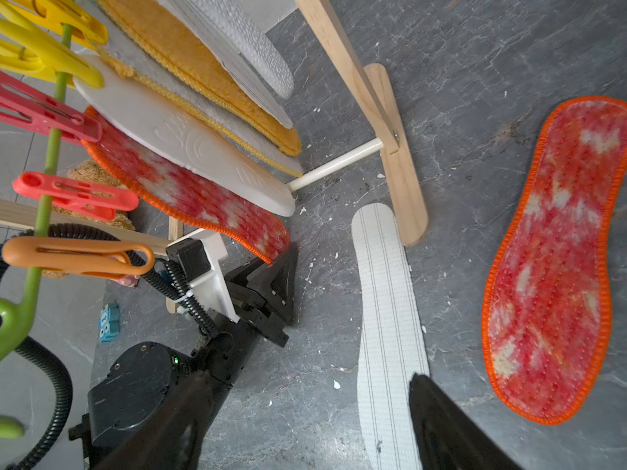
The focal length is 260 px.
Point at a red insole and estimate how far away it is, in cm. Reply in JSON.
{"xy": [553, 261], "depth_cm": 21.2}
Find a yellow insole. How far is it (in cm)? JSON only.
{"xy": [211, 69], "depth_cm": 24.1}
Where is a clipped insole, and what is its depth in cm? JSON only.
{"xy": [194, 195], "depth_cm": 20.1}
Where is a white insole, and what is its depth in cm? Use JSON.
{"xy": [178, 134], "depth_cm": 19.1}
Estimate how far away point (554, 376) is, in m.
0.197
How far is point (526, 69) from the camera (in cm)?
25.6
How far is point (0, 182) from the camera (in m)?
0.582
